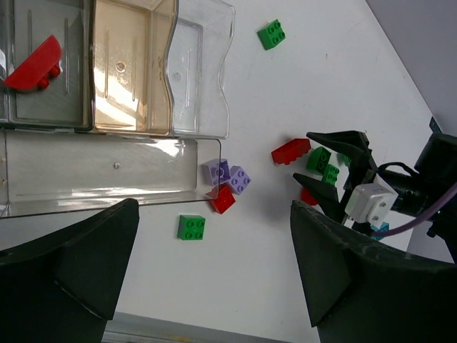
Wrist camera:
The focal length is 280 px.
When adding a border on one side to centre the red lego at <298, 146>, which side is left without a border, right or left? Left.
Would pulling the red lego at <298, 146> to the left bring it closer to the centre of the photo? Yes.
Scanning the photo from top to bottom, do you reach the green lego at <272, 35> after the green brick at <319, 157>? No.
